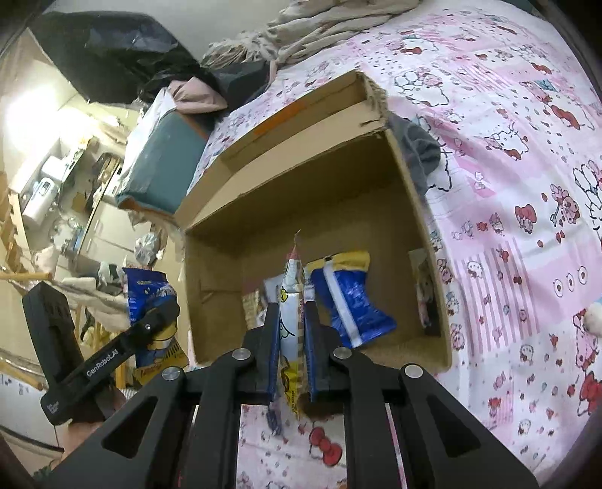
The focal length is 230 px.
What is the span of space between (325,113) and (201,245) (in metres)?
0.268

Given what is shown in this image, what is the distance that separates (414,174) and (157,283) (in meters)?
0.300

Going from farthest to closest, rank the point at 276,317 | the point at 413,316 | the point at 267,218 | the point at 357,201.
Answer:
the point at 267,218
the point at 357,201
the point at 413,316
the point at 276,317

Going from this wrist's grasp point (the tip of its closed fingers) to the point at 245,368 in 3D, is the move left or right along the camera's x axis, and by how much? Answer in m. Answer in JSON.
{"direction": "left", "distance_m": 0.017}

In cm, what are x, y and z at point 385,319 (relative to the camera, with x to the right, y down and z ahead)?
(9.6, 7.1, 21.8)

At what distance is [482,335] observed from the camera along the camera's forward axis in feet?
0.513

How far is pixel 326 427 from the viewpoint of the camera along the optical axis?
21.8 centimetres

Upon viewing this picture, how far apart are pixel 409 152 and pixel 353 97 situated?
0.124 m

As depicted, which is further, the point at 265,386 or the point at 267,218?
the point at 267,218

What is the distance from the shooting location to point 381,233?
0.803ft

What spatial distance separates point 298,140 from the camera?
27.2 centimetres

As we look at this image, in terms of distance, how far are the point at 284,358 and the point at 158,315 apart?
0.467 ft

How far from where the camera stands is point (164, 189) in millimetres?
570

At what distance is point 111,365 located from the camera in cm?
11.1

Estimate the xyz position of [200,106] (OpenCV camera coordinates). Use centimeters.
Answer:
(-36.3, -57.0, 74.0)

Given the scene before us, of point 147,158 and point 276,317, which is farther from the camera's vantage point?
point 147,158

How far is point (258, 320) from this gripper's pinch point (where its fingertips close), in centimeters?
19.7

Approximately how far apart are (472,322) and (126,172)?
1162 millimetres

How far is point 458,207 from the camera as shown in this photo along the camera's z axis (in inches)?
8.29

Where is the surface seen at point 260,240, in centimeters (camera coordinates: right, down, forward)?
(-4.7, -1.5, 34.8)

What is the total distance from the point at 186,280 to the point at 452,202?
1.128 ft

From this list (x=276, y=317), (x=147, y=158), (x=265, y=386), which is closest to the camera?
(x=265, y=386)

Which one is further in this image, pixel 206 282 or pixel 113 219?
pixel 113 219

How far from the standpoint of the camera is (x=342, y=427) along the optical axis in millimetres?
208

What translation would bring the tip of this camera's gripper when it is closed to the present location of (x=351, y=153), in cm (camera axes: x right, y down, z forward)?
(5.0, -11.9, 5.1)

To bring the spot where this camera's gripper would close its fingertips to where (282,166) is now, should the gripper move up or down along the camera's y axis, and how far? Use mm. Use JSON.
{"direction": "up", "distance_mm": 120}

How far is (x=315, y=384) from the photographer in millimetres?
66
